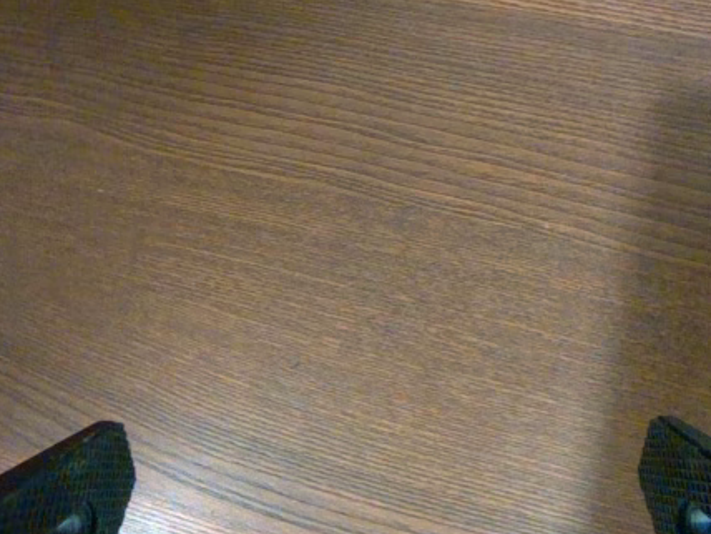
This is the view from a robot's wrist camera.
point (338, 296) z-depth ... 10.6 inches
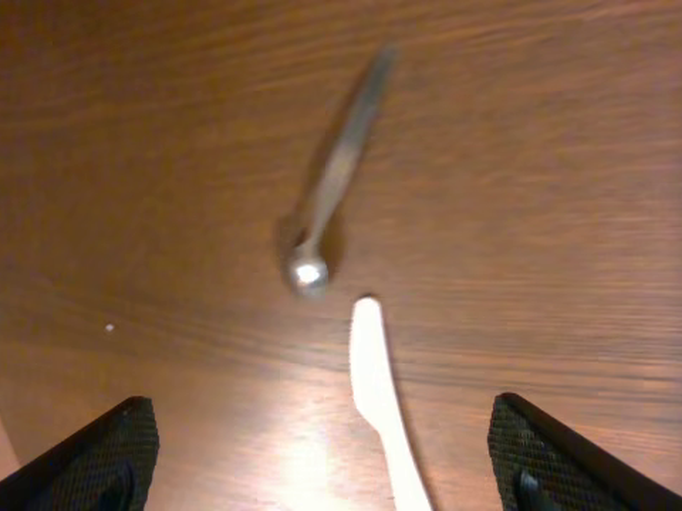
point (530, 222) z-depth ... 8.1 inches
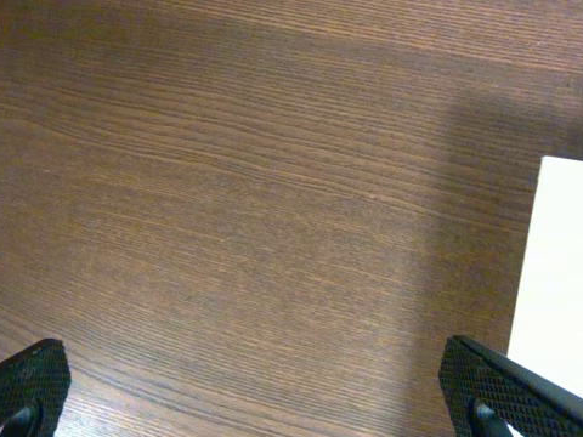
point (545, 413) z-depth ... 2.6 inches
